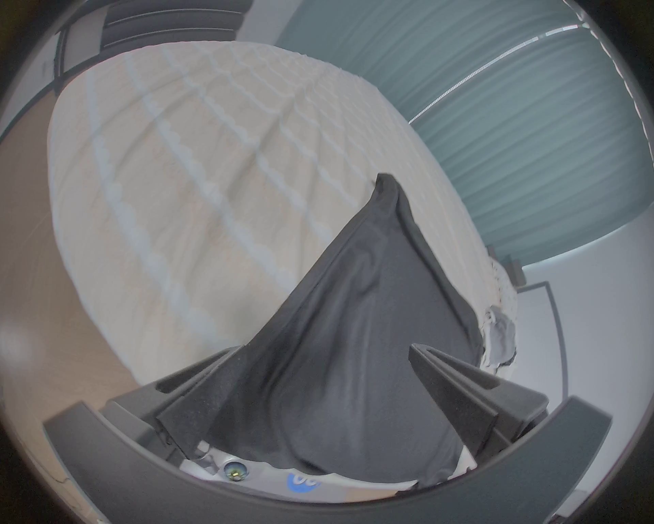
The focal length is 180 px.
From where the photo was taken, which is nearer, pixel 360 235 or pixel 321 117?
pixel 360 235

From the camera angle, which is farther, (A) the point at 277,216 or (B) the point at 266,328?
(A) the point at 277,216

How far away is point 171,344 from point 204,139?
202 millimetres

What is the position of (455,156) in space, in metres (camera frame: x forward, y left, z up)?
(1.083, -1.023, 0.845)

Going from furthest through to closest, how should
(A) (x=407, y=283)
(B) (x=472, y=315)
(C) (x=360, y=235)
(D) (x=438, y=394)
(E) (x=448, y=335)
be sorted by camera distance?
(B) (x=472, y=315)
(E) (x=448, y=335)
(A) (x=407, y=283)
(C) (x=360, y=235)
(D) (x=438, y=394)

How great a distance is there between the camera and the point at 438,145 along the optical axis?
110.8 cm

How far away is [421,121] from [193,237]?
1.672 metres

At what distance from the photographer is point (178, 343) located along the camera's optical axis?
98 millimetres

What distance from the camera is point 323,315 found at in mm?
168

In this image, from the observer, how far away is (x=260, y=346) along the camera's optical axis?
0.128 metres

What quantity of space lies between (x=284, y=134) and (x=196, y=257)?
206 millimetres

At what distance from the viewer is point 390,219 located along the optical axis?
270 millimetres

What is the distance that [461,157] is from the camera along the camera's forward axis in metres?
1.063

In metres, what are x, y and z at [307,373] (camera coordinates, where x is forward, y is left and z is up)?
(0.143, 0.018, -0.100)

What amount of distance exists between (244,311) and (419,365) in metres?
0.129

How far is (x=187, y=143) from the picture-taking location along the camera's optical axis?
0.437 feet

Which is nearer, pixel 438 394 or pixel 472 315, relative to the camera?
pixel 438 394

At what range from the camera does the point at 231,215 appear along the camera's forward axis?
0.482 ft

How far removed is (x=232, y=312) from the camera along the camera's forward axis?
0.128 metres

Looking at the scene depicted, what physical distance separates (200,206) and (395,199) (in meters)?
0.269

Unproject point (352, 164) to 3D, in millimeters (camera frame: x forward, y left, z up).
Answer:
(285, -44, 171)

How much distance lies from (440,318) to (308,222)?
12.42 inches

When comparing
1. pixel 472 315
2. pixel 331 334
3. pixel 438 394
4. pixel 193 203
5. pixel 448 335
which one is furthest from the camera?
pixel 472 315
